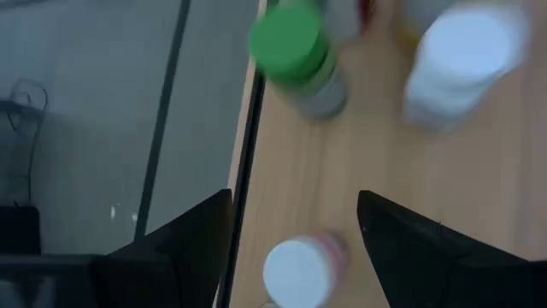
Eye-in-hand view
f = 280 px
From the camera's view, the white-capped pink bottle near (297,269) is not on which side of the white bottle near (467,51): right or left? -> Right.
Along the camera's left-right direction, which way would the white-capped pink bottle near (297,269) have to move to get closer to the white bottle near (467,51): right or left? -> Right.
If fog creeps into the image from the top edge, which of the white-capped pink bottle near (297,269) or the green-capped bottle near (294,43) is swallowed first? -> The green-capped bottle.
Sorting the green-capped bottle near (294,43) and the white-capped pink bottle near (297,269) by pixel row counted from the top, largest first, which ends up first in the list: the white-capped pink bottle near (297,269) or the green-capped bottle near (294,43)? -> The white-capped pink bottle.
